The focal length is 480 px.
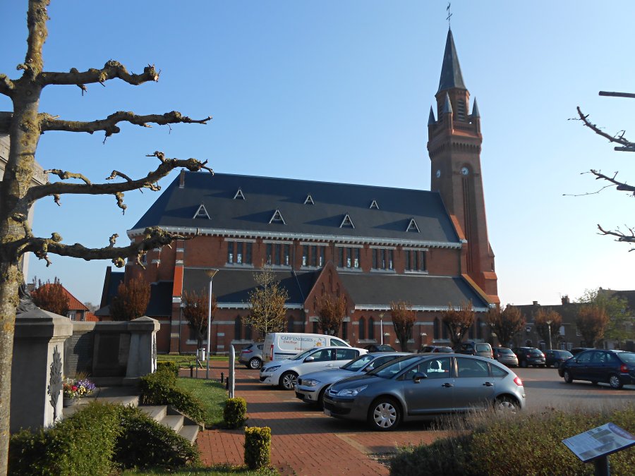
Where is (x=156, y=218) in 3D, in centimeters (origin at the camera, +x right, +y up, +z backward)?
(-1495, 177, -4453)

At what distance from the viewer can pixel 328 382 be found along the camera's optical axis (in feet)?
41.9

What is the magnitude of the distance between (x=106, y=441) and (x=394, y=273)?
45.1m

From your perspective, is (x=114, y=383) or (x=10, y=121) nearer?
(x=10, y=121)

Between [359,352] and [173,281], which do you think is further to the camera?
[173,281]

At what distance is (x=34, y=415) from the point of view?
18.3ft

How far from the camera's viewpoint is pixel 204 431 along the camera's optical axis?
9688 millimetres

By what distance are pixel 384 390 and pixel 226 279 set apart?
33.8 m

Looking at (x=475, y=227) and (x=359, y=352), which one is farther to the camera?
(x=475, y=227)

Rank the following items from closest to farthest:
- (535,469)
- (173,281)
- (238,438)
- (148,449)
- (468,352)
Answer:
(535,469)
(148,449)
(238,438)
(468,352)
(173,281)

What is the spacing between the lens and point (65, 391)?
8078 mm

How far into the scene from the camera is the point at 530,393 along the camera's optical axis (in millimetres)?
17453

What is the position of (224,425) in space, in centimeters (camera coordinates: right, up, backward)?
(-196, -396, -1014)

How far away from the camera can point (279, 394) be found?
16234mm

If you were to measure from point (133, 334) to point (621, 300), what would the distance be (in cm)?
7381

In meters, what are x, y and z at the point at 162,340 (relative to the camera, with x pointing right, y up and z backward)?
(-12.39, -8.24, -38.44)

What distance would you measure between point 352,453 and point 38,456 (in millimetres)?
4871

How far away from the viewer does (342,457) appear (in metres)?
7.88

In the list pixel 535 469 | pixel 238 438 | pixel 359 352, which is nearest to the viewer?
pixel 535 469

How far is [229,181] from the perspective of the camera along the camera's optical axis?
49.7 metres

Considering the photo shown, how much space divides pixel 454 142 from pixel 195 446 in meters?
53.0

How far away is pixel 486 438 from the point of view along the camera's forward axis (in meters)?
5.69

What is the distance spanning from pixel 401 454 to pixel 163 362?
10.4 metres
